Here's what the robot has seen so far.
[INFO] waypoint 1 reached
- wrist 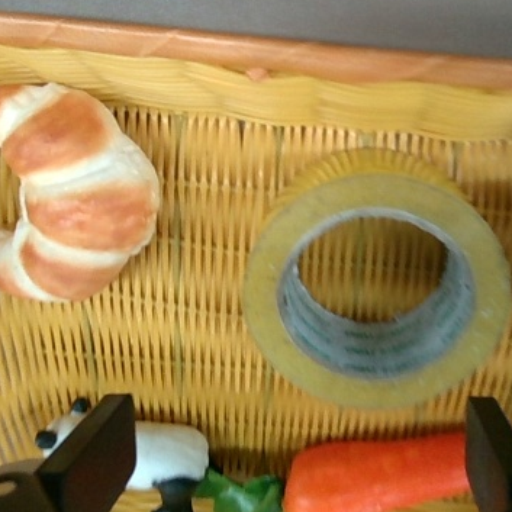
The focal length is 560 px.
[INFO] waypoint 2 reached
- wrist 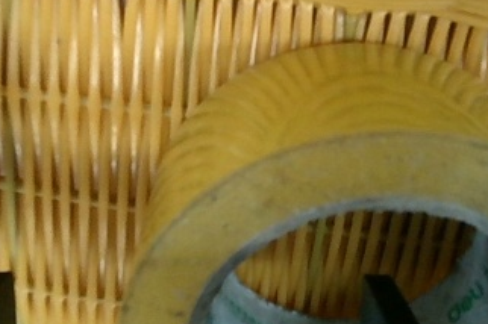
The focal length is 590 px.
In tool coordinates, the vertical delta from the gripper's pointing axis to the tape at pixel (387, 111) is 6.1 centimetres up.
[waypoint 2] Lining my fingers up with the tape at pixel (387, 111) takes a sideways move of 4.2 centimetres right.
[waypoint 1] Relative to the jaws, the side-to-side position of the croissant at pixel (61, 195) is 9.9 centimetres left.
